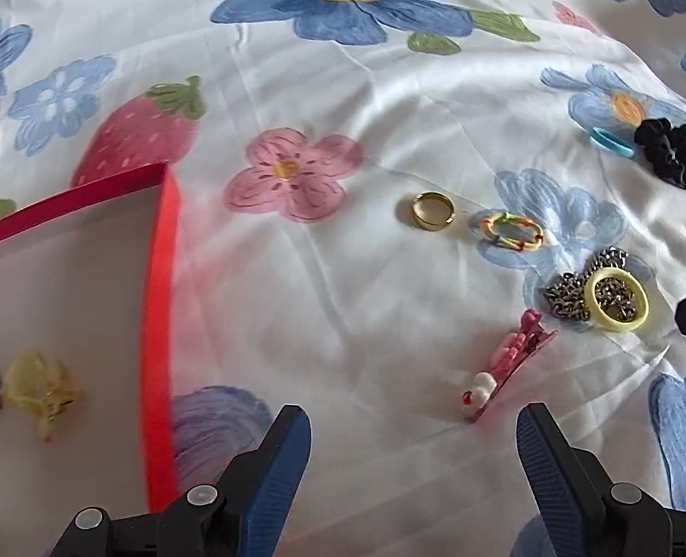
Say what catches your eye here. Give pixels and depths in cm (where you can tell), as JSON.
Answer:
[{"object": "gold ring", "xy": [432, 210]}, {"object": "metal chain", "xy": [570, 297]}, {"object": "red-rimmed tray", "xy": [161, 316], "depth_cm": 17.3}, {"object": "pink hair clip", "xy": [503, 366], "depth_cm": 15.7}, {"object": "pale yellow ring", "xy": [613, 299]}, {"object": "yellow clip", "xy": [41, 391]}]

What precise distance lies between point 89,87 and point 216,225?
22.9 cm

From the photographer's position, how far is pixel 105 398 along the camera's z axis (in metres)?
0.165

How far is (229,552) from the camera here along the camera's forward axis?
6.3 cm

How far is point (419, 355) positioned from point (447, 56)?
0.844ft

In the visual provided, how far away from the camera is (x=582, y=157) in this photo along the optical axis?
247 mm

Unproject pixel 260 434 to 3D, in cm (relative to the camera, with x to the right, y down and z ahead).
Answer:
(-3.3, 6.0, 15.4)

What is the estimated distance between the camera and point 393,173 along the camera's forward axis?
0.236 meters

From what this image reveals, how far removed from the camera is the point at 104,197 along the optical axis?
221mm

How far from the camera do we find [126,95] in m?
0.293

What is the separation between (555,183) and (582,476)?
21.1 cm

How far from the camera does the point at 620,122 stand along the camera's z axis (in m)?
0.287

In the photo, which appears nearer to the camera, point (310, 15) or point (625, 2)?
point (310, 15)

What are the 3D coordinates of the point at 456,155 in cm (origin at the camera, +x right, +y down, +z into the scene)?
(6.7, -7.6, 24.3)

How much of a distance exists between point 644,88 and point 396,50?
0.291 m

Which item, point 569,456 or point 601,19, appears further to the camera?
point 601,19

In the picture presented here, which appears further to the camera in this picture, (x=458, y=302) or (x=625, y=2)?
(x=625, y=2)

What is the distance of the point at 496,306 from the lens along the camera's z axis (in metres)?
0.186
